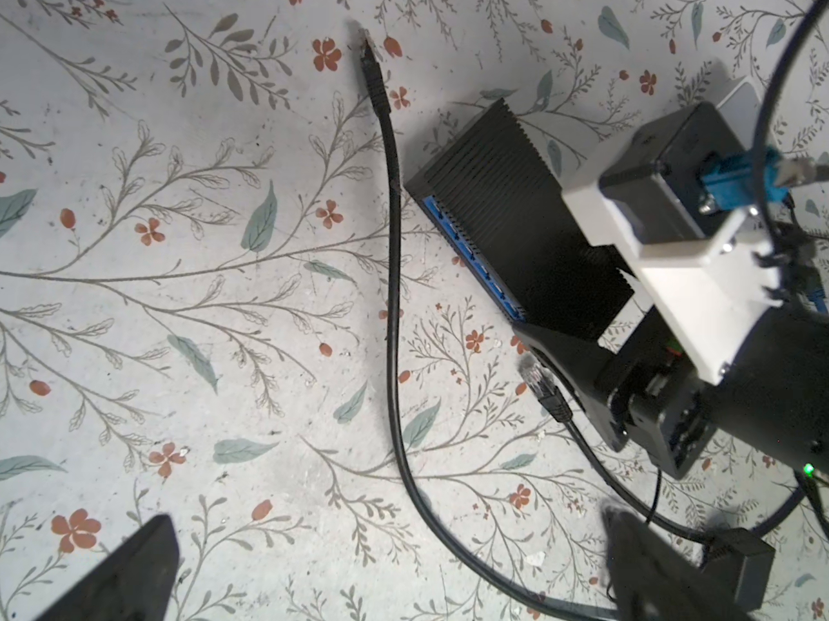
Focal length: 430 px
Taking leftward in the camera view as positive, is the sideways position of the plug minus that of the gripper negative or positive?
negative
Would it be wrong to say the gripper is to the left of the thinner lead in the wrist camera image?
no
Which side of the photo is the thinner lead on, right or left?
right
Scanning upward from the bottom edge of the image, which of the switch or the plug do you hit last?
the switch
